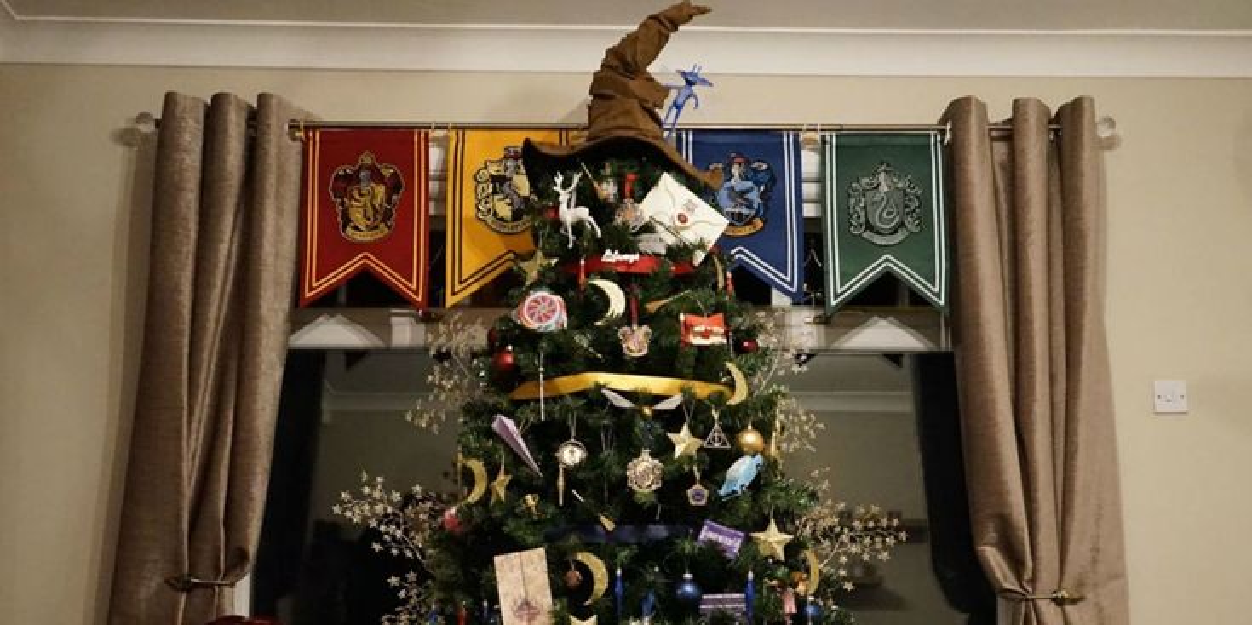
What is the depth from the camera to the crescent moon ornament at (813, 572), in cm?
263.9
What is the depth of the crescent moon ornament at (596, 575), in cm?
244.1
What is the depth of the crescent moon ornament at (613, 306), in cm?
258.4
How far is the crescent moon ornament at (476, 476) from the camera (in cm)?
254.7
